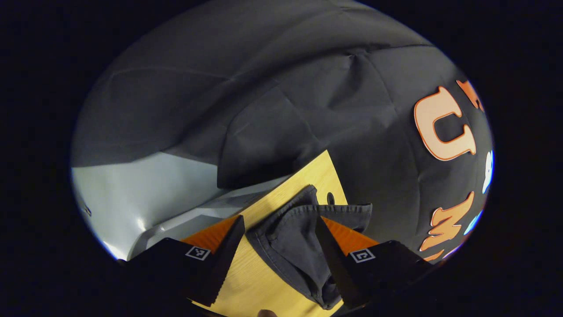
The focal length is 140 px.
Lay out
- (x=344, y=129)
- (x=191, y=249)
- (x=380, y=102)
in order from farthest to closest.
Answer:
(x=344, y=129) > (x=380, y=102) > (x=191, y=249)

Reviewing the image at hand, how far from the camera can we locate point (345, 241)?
89 millimetres

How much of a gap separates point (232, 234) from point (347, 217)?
175 millimetres

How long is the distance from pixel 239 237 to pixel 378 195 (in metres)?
0.597

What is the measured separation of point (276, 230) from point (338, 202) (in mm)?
378

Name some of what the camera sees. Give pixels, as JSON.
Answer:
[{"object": "pale grey floor", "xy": [145, 193]}, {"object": "cuffs", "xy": [299, 233]}]

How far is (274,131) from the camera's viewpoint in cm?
61.2

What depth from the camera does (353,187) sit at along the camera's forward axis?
57.6 cm

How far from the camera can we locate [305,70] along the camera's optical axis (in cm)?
38.8

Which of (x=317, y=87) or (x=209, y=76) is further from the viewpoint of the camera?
(x=317, y=87)

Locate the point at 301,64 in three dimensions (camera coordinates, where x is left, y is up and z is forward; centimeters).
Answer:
(-6.7, 35.5, 35.1)

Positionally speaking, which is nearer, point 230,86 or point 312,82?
point 230,86

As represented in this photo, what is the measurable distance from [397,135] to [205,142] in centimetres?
89.0

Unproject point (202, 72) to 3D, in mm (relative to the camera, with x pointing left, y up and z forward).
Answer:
(190, 244, 233)

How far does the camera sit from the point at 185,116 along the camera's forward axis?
0.365 metres

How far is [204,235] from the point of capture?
0.094 m

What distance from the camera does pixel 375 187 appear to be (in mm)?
501

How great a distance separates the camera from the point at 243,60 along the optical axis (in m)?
0.252
